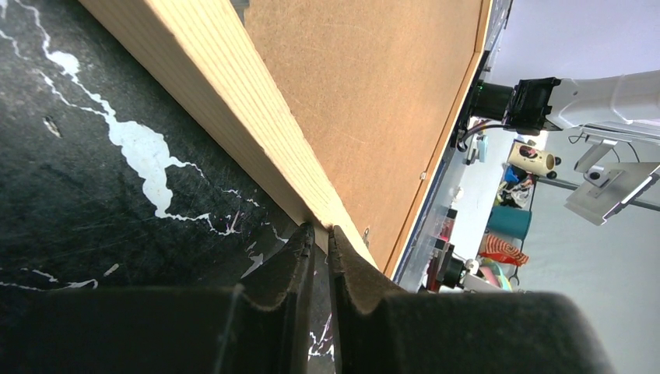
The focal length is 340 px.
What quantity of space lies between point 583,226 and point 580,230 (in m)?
0.039

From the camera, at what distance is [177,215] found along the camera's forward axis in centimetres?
9.4

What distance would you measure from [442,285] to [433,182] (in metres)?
0.795

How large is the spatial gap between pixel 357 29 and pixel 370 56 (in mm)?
22

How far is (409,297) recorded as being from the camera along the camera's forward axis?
0.108 ft

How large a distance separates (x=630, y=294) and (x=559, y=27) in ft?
8.842

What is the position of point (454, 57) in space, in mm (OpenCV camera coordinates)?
(132, -134, 337)

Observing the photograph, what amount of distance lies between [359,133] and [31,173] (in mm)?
143

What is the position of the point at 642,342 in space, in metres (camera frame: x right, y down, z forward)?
(2.284, 1.089, 2.389)

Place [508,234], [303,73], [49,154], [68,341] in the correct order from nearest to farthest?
[68,341] < [49,154] < [303,73] < [508,234]

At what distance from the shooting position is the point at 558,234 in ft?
8.624

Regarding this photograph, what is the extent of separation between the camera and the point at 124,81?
70 mm

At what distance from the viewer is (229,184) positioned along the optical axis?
110 mm

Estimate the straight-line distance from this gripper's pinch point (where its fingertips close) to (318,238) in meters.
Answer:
0.013

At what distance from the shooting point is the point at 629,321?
242.2 cm

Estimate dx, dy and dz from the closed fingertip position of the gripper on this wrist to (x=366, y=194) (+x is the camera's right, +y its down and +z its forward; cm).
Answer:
(3.1, -1.5, 7.3)

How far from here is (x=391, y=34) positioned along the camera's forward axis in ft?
0.585

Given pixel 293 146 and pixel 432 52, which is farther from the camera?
pixel 432 52

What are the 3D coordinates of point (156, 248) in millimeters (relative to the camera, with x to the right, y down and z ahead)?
(-45, 16, 91)

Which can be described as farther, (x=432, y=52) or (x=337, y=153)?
(x=432, y=52)

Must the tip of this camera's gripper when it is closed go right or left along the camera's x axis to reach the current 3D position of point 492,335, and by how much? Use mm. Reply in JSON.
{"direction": "right", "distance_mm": 18}

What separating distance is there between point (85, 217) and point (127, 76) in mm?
31

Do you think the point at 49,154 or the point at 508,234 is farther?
the point at 508,234

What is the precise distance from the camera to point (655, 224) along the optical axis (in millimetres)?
2476

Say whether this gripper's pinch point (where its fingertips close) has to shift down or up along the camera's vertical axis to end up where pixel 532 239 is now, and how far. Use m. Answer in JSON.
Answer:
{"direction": "down", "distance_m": 0.376}

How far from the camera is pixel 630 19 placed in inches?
25.53

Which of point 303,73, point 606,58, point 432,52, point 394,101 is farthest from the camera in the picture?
point 606,58
